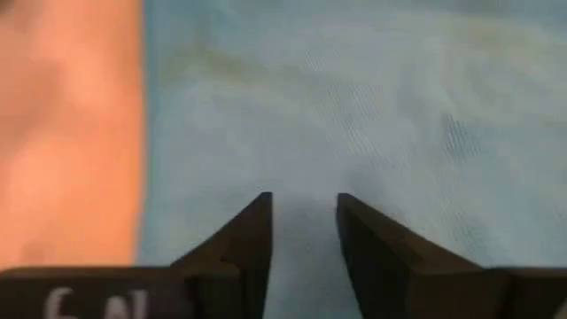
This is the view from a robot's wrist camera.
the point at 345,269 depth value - 10 cm
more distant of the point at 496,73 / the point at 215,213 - The point at 496,73
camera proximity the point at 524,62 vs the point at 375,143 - The point at 375,143
